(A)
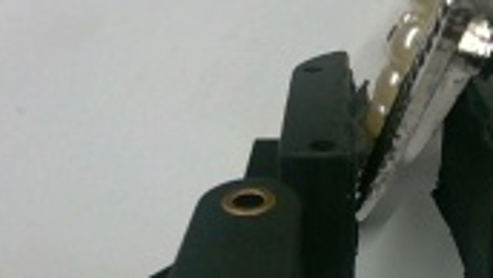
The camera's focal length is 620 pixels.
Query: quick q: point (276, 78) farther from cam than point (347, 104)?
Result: yes
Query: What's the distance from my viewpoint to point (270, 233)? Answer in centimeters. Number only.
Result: 7.2
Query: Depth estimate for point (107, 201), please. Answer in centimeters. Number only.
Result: 18.5
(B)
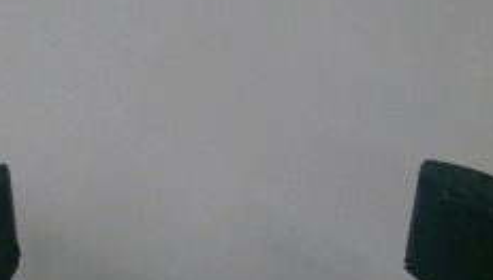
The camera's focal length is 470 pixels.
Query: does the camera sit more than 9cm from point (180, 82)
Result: yes
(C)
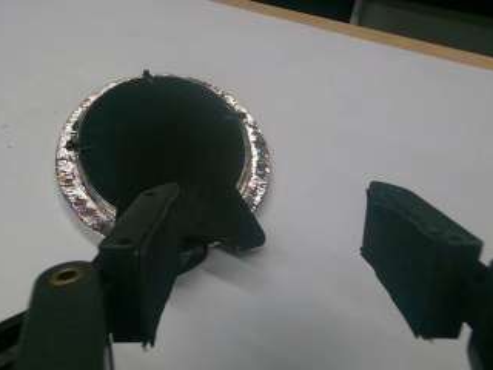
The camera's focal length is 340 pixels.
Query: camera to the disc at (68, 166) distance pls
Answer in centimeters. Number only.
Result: 18.7
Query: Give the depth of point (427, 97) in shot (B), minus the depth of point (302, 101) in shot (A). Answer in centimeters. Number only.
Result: 13.8
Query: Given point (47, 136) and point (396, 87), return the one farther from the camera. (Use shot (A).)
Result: point (47, 136)
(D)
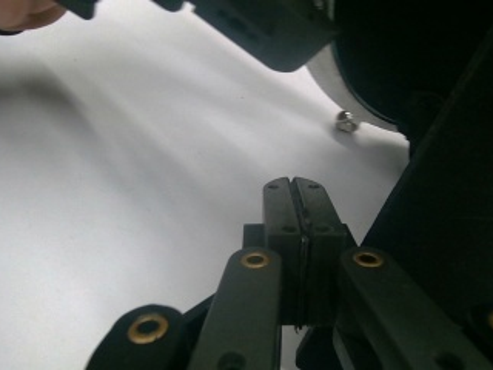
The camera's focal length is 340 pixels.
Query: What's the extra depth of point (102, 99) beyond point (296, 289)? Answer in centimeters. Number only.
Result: 10.0
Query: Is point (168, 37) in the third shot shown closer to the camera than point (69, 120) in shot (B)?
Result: no
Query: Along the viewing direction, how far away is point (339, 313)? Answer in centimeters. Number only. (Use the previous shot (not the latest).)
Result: 14.7
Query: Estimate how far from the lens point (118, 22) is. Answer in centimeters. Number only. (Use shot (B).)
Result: 20.0
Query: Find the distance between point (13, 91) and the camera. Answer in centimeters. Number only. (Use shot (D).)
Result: 17.8
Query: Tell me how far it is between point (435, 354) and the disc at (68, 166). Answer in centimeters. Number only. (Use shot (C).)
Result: 20.1
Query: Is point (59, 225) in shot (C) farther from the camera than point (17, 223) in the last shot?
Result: yes
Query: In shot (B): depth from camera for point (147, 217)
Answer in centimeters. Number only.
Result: 14.2
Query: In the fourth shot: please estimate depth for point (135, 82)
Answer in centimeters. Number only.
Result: 18.5
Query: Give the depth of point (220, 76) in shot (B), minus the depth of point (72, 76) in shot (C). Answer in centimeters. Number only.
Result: -7.5
